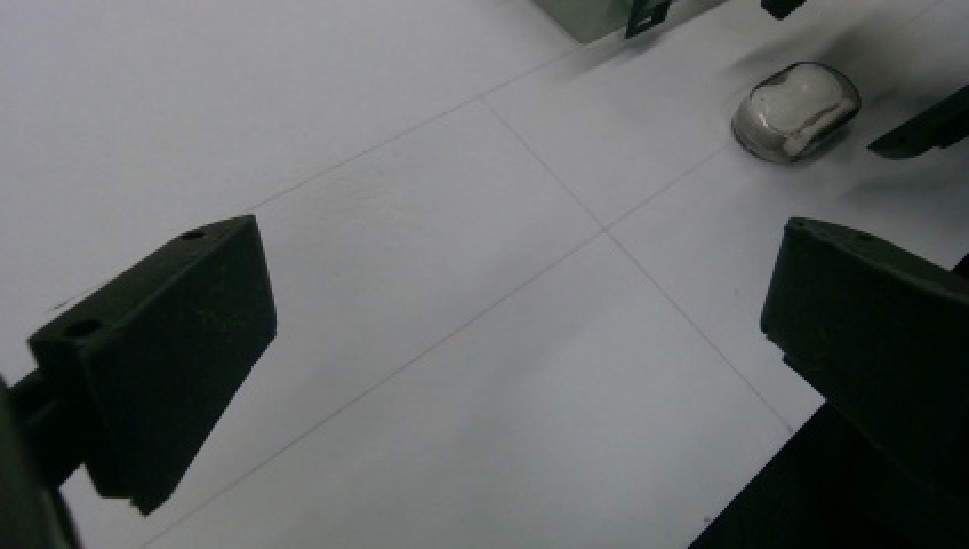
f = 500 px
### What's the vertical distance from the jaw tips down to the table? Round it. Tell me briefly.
The tool tip's height over the table is 0.09 meters.

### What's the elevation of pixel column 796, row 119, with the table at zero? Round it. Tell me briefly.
Measured up from the table, pixel column 796, row 119 is at 0.02 meters.

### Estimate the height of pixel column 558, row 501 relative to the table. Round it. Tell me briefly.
Measured up from the table, pixel column 558, row 501 is at 0.00 meters.

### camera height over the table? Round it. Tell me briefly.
The lens's height over the table is 0.18 meters.

